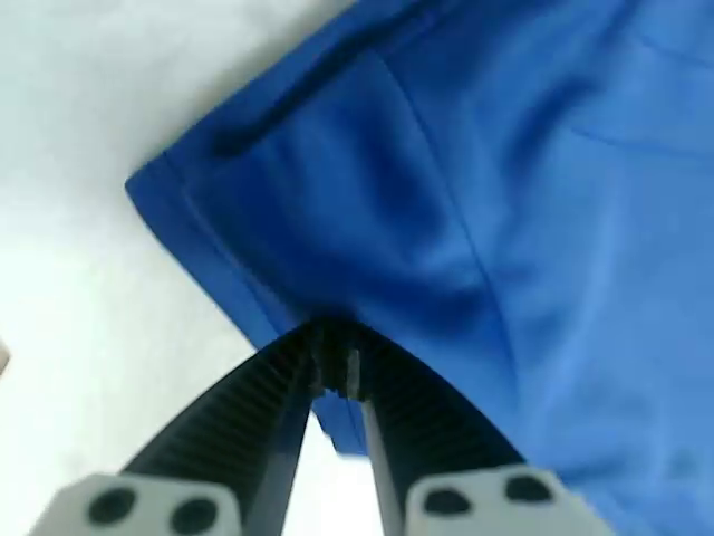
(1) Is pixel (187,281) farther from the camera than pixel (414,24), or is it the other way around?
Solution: It's pixel (187,281).
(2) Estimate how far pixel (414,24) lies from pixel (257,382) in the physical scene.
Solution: That's roughly 3.8 in.
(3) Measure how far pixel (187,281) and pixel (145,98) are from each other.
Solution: 2.1 in
